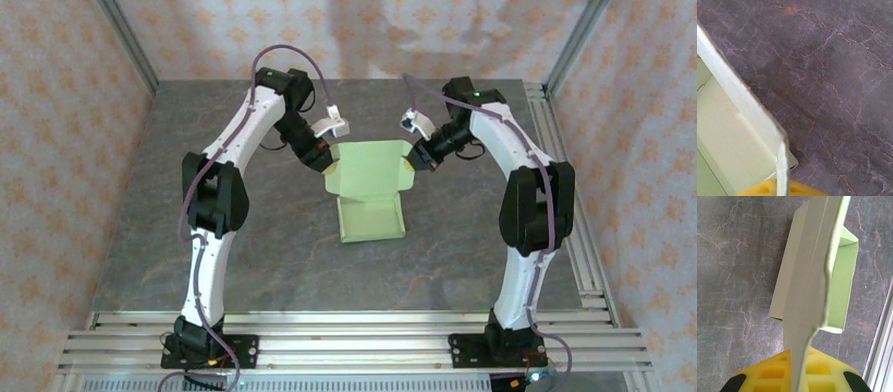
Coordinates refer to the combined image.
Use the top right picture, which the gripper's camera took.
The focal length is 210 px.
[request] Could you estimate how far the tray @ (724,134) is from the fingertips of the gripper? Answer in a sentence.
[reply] The distance separating the tray @ (724,134) from the fingertips is 16.4 cm.
